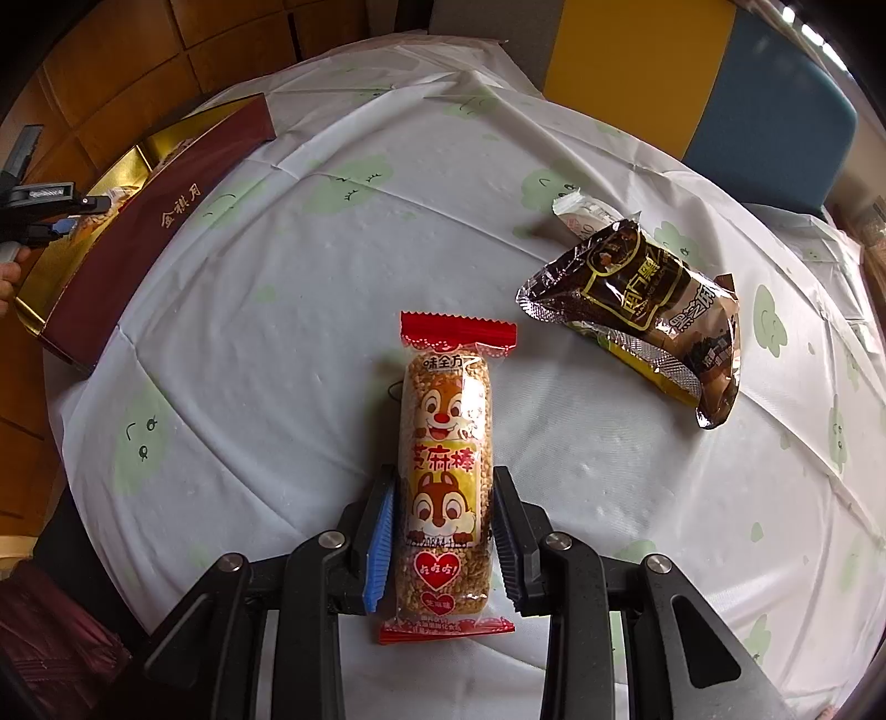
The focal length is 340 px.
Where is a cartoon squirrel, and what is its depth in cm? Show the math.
Location: (441, 510)
Edge pixels: (412, 506), (468, 508)
Size in pixels = sqrt((468 - 412)^2 + (508 - 506)^2) = 56 px
Physical size ≈ 1.7 cm
Distance = focal length * physical size / size in pixels = 340 * 1.7 / 56 = 10.3 cm
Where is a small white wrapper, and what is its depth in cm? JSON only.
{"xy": [587, 216], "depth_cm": 15.9}
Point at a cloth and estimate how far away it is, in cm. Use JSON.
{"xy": [304, 305], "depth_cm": 15.0}
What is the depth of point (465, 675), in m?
0.092
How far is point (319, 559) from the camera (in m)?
0.070
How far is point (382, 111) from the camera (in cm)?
23.3
